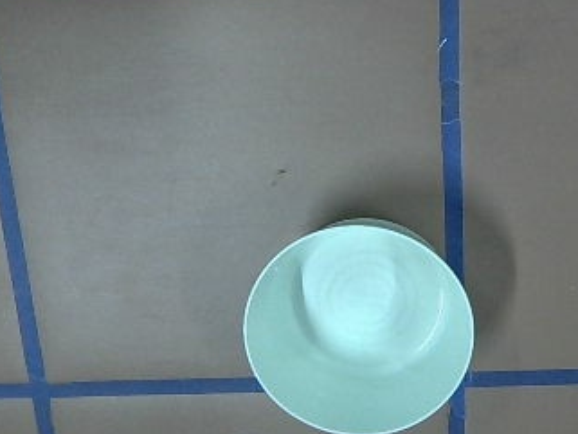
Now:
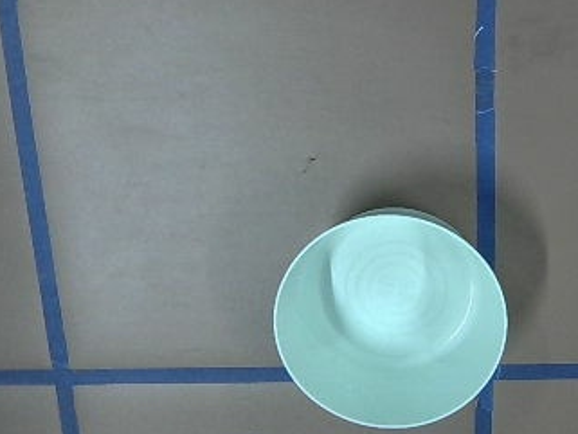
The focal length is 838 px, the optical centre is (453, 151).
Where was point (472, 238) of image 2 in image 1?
[441, 247]
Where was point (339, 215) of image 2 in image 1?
[309, 226]
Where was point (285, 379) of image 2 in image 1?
[257, 389]
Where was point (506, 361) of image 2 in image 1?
[477, 368]
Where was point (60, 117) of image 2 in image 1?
[32, 134]
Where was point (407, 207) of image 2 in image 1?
[377, 218]
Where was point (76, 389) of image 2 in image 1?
[53, 403]
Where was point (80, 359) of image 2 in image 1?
[56, 372]
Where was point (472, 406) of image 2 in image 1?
[444, 412]
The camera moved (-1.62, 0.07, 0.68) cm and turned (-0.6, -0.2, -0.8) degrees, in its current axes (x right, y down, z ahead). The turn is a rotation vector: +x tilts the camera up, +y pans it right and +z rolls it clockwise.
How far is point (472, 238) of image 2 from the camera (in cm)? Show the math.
Match in image 1: (441, 247)
Lens distortion: small
Corrected for the turn = (441, 247) rotated by (0.6, 0.2, 0.8) degrees = (443, 238)
Parallax in x = 443 - 472 = -29 px
Pixels from centre = 443 - 453 = -10 px
Depth = (focal length × move right - pixels from centre × move ahead) / parallax = (838 × (-1.62) - (-10) × 0.68) / (-29) = (-1357.56 - (-6.8)) / (-29) = -1350.76 / (-29) = 46.6 cm
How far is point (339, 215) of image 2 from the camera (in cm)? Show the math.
Match in image 1: (309, 226)
Lens distortion: small
Corrected for the turn = (309, 226) rotated by (0.6, 0.2, 0.8) degrees = (311, 215)
Parallax in x = 311 - 339 = -28 px
Pixels from centre = 311 - 453 = -142 px
Depth = (focal length × move right - pixels from centre × move ahead) / parallax = (838 × (-1.62) - (-142) × 0.68) / (-28) = (-1357.56 - (-96.56)) / (-28) = -1261 / (-28) = 45.0 cm
